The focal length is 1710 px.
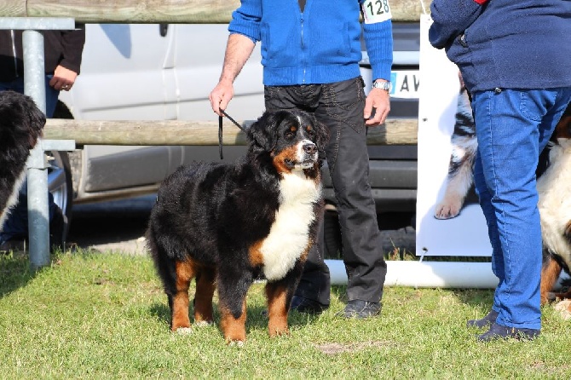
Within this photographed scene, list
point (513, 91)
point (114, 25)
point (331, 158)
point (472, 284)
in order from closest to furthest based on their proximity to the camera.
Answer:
point (513, 91) → point (331, 158) → point (472, 284) → point (114, 25)

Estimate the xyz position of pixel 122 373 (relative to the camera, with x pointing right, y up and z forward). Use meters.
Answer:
(-0.73, -0.82, 7.65)

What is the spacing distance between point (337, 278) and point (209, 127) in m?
1.40

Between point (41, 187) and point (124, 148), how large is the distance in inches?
102

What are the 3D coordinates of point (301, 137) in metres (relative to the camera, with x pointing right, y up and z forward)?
(0.08, 0.27, 8.76)

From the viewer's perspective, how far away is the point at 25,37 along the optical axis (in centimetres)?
1216

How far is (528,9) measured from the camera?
8312 millimetres

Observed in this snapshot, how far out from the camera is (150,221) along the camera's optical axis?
9.80 metres

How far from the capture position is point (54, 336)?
29.8 ft

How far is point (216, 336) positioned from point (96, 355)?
1052 millimetres

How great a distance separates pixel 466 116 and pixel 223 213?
3.21 metres

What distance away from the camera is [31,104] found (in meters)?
10.4

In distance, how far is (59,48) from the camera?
42.4 ft

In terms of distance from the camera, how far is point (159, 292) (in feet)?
38.5

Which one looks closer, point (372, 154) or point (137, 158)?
point (372, 154)

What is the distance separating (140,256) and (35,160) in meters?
1.43

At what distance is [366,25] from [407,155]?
262cm

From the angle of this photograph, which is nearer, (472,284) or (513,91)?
(513,91)

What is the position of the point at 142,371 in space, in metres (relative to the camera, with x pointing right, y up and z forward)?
(-0.65, -0.83, 7.77)

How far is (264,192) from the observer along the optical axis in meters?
8.79

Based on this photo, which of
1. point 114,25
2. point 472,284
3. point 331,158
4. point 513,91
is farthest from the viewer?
point 114,25

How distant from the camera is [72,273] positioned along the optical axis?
12.2m

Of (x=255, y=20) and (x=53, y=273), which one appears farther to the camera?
(x=53, y=273)
